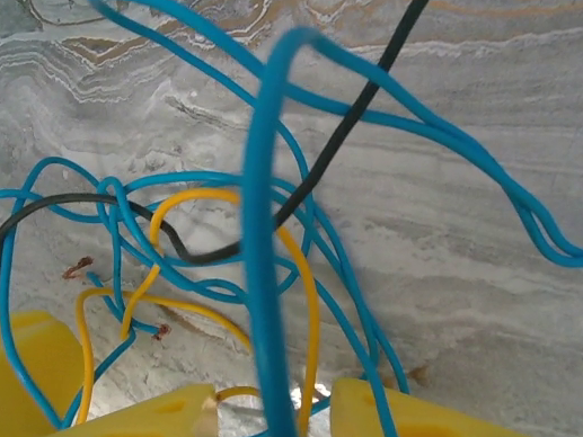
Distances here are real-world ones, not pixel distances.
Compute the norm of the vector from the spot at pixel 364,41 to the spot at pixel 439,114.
Roughly 2.2 cm.
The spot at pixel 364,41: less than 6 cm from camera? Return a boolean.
false
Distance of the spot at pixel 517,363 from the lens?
Roughly 8.9 cm.
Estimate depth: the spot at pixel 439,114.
9.1 cm.
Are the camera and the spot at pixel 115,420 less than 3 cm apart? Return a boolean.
false
